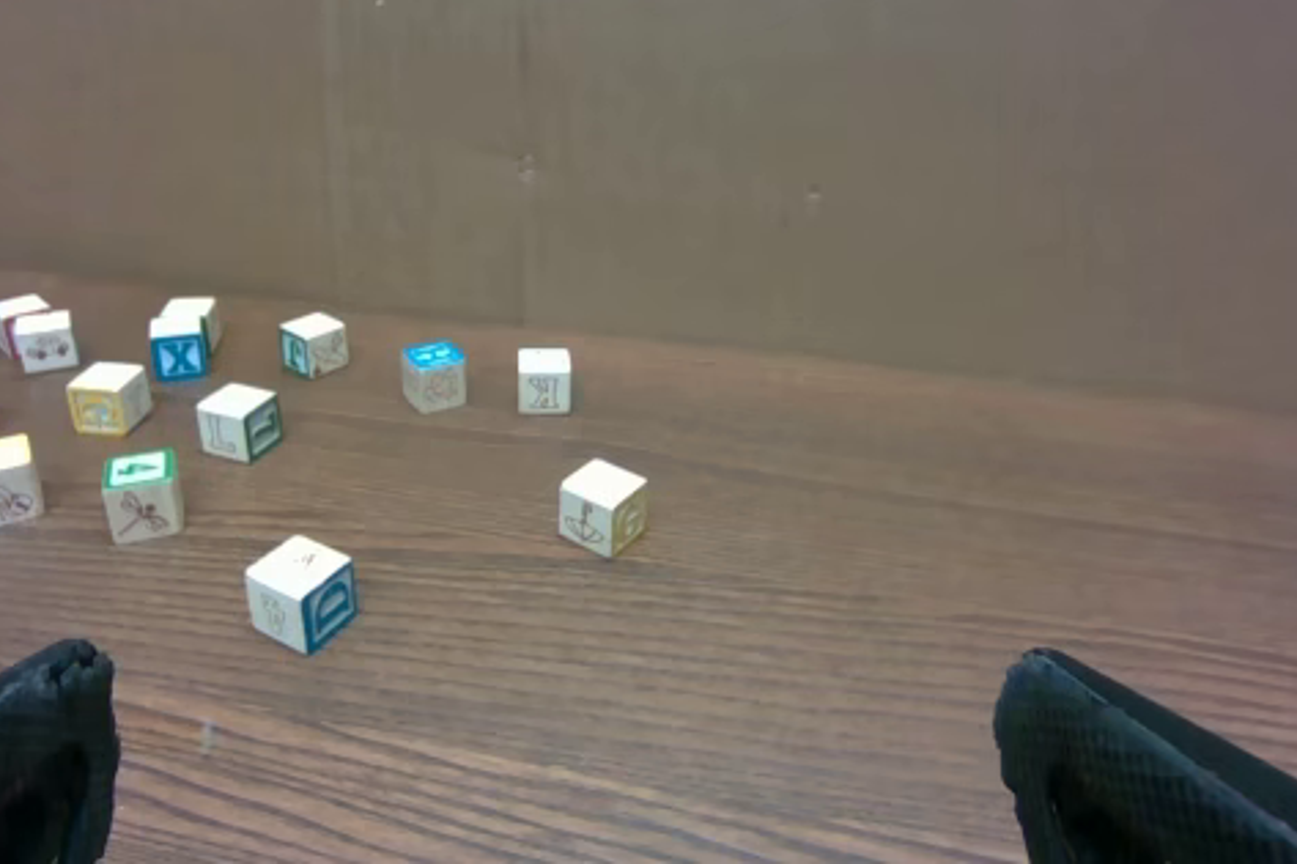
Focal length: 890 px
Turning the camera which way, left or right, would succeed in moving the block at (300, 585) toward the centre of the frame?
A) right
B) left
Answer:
B
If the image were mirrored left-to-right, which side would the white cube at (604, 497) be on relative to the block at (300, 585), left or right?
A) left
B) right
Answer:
A
